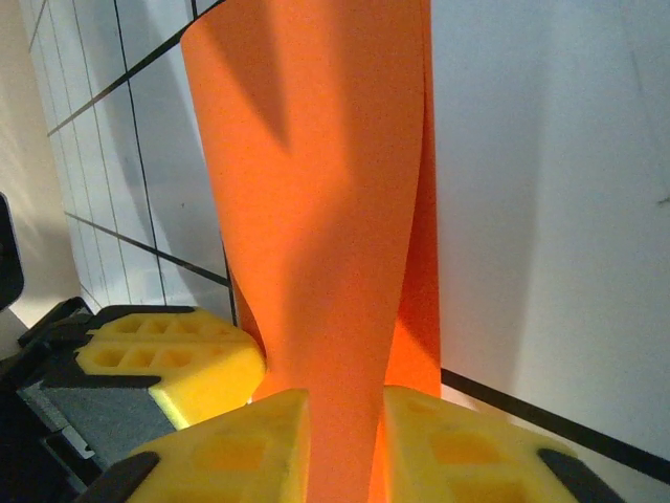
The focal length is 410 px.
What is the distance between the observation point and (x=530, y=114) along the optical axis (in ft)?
0.219

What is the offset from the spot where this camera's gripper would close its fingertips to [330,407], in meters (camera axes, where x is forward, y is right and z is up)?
(0.037, -0.003, -0.013)

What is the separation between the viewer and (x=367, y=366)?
4.42 inches

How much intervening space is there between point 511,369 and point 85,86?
1.166 feet

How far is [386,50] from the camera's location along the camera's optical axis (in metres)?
0.085

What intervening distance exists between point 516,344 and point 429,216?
1.18 inches

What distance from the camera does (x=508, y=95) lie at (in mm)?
69

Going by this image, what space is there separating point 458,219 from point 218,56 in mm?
97

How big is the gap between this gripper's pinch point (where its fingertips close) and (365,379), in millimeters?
22

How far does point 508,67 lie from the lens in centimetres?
6.8

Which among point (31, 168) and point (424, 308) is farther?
point (31, 168)

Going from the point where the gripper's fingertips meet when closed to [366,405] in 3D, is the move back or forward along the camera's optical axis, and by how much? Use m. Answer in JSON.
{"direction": "forward", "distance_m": 0.023}

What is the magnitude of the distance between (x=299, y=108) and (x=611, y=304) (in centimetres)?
8.4

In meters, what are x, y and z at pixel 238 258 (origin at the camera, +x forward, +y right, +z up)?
(0.151, -0.035, -0.001)

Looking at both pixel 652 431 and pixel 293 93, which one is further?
pixel 293 93

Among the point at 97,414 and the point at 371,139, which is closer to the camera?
the point at 371,139

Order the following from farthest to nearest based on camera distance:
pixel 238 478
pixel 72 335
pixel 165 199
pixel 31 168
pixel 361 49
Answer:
pixel 31 168, pixel 165 199, pixel 72 335, pixel 361 49, pixel 238 478

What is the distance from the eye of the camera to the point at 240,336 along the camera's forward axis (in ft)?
0.512

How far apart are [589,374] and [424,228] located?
40 millimetres

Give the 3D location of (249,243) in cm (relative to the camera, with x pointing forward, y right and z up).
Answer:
(14.4, -3.0, 0.4)

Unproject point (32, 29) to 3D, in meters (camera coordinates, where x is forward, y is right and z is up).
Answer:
(0.449, -0.330, 0.247)

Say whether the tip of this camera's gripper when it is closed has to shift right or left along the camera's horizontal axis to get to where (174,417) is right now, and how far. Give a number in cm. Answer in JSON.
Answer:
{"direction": "left", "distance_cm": 5.4}

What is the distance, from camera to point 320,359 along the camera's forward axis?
0.129 meters

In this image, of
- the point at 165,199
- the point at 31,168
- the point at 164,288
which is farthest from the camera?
the point at 31,168

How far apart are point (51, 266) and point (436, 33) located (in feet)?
2.341

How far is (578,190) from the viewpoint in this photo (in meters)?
0.064

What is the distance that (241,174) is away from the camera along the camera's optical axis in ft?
0.450
